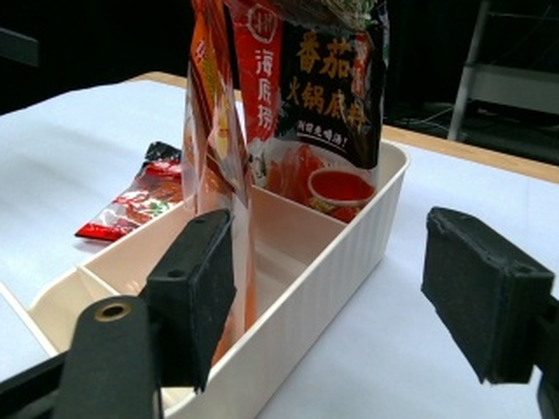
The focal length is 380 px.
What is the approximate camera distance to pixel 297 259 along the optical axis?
0.296 metres

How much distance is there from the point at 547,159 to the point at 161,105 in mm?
1692

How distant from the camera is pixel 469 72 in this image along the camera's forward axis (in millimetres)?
1528

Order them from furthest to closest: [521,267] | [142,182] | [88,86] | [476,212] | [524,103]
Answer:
1. [524,103]
2. [88,86]
3. [142,182]
4. [476,212]
5. [521,267]

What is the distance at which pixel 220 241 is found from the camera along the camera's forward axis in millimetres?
88

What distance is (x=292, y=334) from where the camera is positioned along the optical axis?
0.650 ft

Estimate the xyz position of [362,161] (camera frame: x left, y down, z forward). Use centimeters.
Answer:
(-4.9, -2.8, 22.3)

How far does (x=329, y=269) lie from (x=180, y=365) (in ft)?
0.448

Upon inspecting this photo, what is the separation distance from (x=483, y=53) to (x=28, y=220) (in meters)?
1.818

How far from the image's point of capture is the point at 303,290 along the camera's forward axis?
18.3 cm

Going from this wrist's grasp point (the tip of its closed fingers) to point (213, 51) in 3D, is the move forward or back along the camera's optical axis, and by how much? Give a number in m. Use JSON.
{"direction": "forward", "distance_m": 0.028}

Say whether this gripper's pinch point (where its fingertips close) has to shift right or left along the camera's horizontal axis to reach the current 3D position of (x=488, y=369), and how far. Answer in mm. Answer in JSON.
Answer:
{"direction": "right", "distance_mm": 27}

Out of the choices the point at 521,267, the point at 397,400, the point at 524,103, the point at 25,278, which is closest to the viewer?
the point at 521,267

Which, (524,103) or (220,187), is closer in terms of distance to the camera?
(220,187)

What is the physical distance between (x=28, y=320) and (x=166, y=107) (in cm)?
47.4

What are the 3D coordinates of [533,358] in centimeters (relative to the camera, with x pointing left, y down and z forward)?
(-4.8, 2.8, 6.8)

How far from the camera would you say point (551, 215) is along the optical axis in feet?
1.119

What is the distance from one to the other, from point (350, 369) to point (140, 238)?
16.7cm

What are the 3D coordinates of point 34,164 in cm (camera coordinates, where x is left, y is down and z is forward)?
(29.0, -5.3, 46.1)

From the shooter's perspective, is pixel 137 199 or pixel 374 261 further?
pixel 137 199

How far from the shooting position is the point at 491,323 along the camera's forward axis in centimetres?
7.0

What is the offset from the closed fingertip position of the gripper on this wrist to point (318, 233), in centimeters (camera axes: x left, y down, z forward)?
(-1.4, 1.0, 15.4)

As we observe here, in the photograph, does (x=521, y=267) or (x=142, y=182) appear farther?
(x=142, y=182)

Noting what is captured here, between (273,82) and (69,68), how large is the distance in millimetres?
1325

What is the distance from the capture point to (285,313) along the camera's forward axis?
175 millimetres

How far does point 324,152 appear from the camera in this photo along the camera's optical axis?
246 mm

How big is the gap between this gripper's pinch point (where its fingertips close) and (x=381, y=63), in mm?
115
